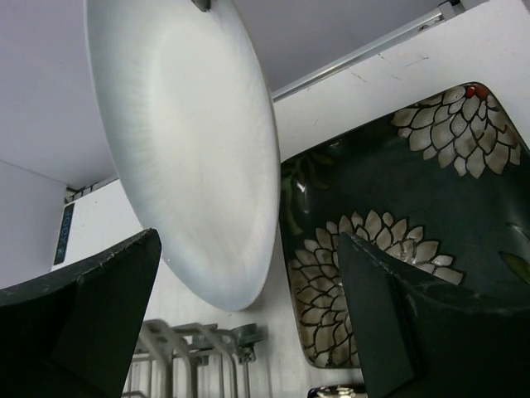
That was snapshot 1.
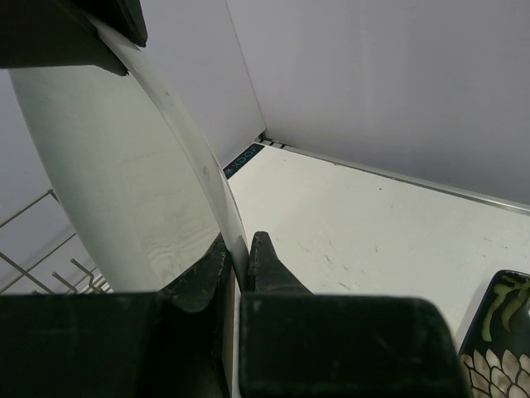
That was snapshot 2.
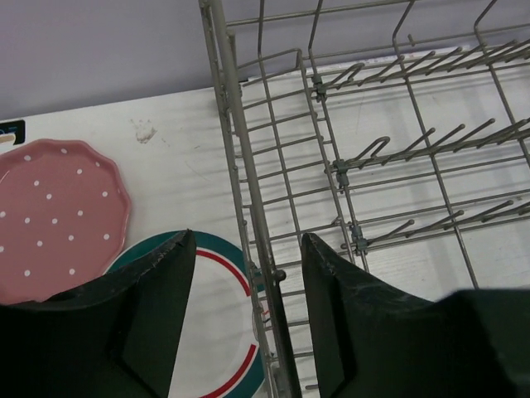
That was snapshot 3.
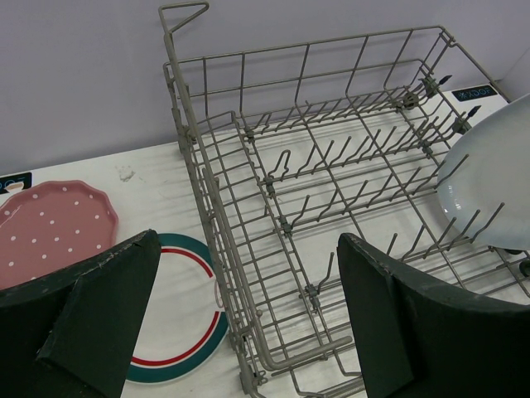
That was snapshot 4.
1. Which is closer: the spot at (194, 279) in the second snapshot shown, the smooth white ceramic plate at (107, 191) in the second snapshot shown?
the spot at (194, 279) in the second snapshot shown
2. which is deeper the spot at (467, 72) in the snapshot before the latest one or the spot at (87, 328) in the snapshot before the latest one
the spot at (467, 72) in the snapshot before the latest one
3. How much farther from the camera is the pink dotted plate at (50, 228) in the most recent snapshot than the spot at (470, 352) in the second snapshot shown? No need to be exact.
21 centimetres
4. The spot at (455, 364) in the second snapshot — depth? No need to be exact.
3 centimetres
